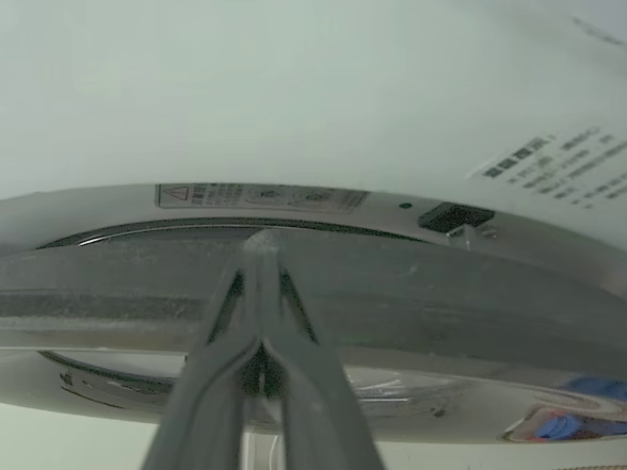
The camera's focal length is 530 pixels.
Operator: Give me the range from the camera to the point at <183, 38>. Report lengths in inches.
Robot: 5.1
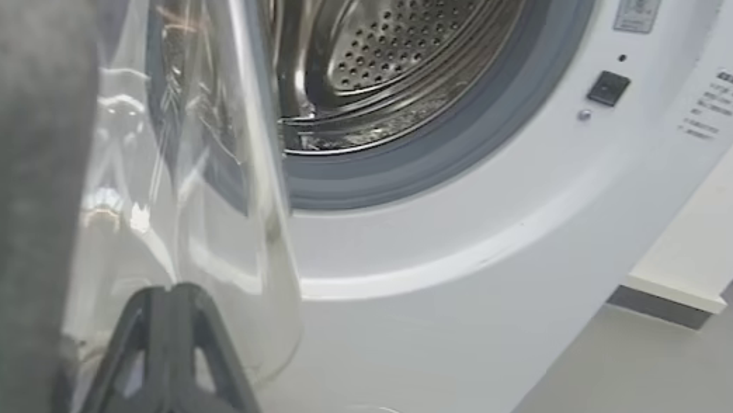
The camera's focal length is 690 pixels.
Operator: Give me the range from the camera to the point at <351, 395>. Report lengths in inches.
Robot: 26.6
